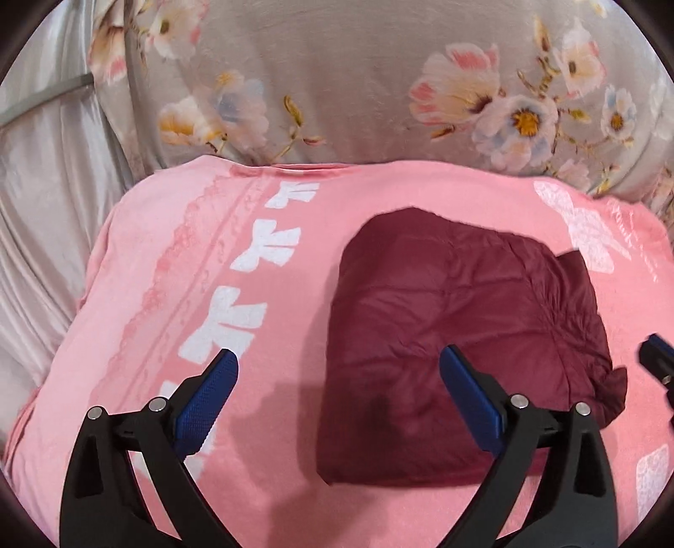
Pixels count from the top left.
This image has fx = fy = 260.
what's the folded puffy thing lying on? a pink cloth with white prints
Report the point-to-point distance between the pink blanket at (x=177, y=261) and the grey floral duvet at (x=357, y=84). A rough figure will do. 42 cm.
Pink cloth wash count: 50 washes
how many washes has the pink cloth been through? It's been through 50 washes.
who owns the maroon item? Can't tell who owns it from the photo.
Tell me which of the spot at (x=425, y=415) and the pink blanket at (x=177, y=261) is more distant from the lens. The pink blanket at (x=177, y=261).
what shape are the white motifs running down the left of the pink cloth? They're shaped like bows.
Camera distance of the dark maroon quilted jacket at (x=463, y=333)? A rough figure will do. 16 cm.
